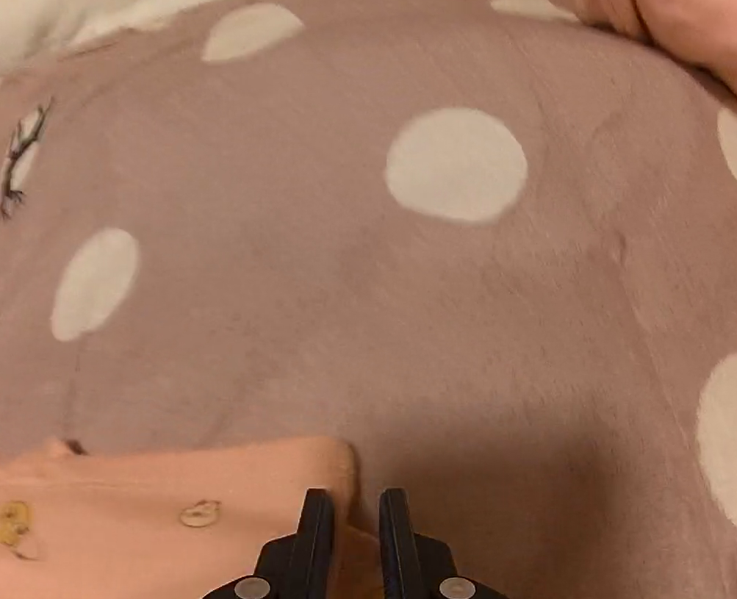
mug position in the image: Can't see any mug.
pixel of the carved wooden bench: Carved wooden bench not found.
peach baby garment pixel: x=106, y=547
